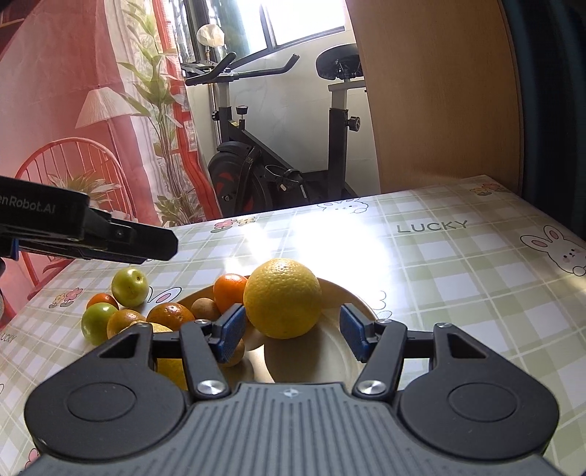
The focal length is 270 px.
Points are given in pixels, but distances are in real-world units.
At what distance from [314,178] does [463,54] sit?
2.428 ft

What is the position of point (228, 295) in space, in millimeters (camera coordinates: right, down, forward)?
(-49, 42, 211)

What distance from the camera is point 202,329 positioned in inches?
3.63

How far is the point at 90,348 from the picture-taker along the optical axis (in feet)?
0.730

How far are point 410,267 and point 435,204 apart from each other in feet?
0.530

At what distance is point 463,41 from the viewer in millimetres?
306

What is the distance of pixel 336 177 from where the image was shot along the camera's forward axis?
973 millimetres

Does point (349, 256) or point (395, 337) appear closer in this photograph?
point (395, 337)

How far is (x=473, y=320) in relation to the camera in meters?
0.162

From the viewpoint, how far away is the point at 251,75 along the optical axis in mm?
1149

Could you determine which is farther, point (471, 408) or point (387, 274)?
point (387, 274)

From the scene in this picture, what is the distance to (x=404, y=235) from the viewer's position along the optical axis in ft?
0.955

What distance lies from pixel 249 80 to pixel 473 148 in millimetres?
1241

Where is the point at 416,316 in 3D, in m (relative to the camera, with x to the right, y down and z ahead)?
(0.095, 0.056, 0.186)

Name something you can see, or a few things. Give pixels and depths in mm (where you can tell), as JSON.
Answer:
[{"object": "tan plate", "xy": [352, 293]}, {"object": "big yellow lemon", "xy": [282, 297], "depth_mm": 167}]

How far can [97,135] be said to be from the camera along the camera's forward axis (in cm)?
64.0

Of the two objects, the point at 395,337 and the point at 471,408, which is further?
the point at 395,337

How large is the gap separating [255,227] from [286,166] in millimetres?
715
